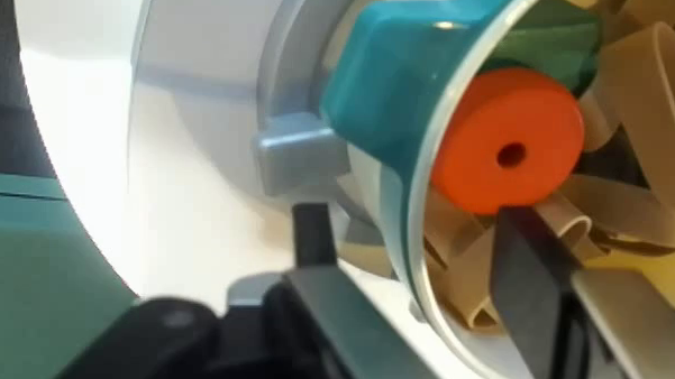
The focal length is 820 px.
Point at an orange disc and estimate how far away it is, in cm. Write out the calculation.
Location: (512, 144)
Endpoints: (476, 213), (545, 76)
Span in the image = sqrt((545 - 476)**2 + (213 - 76)**2) = 153 px
Real span ~ 3.5 cm
Distance = focal length * real span / span in the image = 820 * 3.5 / 153 = 18.8 cm
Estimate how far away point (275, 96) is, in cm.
23.1
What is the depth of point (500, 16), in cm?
15.2
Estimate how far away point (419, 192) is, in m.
0.164
